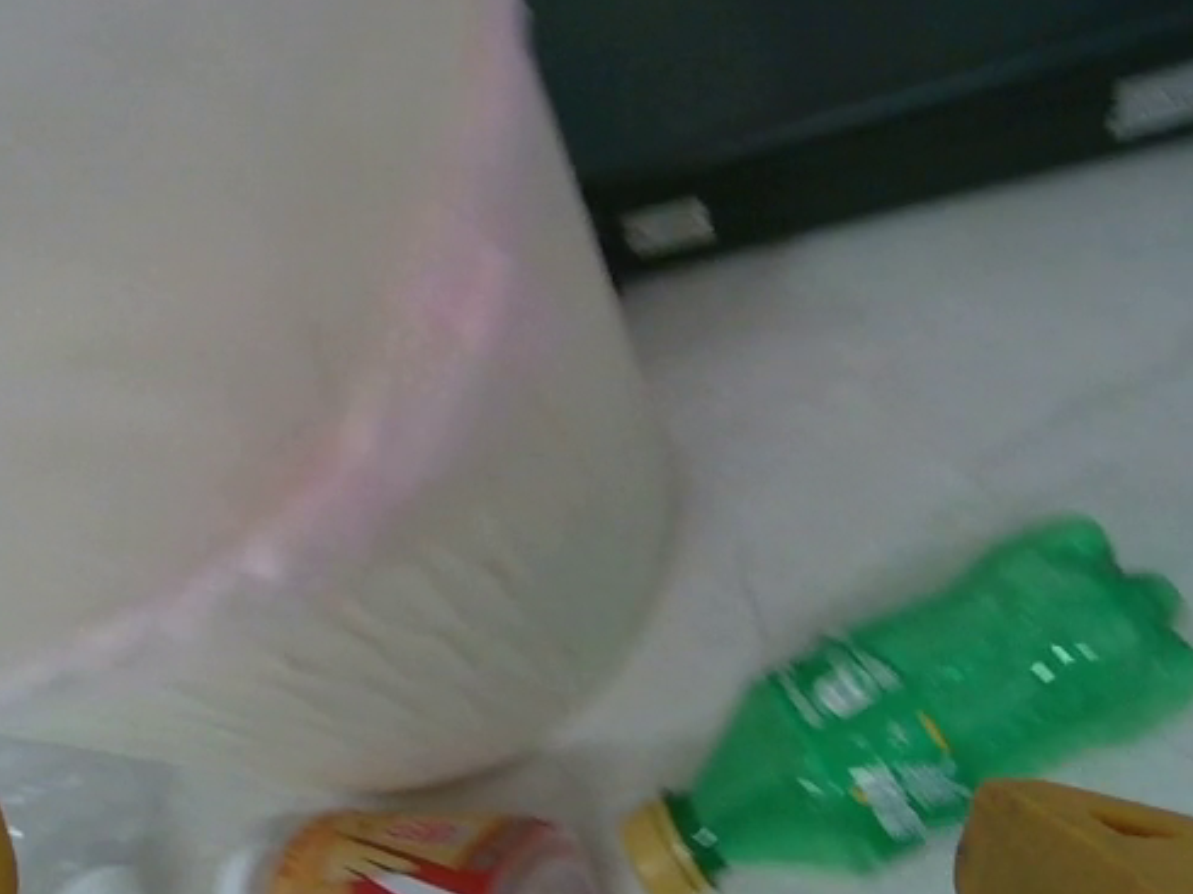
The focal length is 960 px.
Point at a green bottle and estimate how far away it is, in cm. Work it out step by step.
Position in the image: (1048, 657)
Endpoints: (633, 860), (1170, 586)
Span in pixels = √((1170 − 633)² + (860 − 586)²) = 603 px
True span ≈ 15.9 cm
Distance = focal length × true span ÷ span in pixels = 960 × 15.9 ÷ 603 = 25.3 cm
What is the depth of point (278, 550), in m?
0.16
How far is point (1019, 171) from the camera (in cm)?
35.5
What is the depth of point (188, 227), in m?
0.12
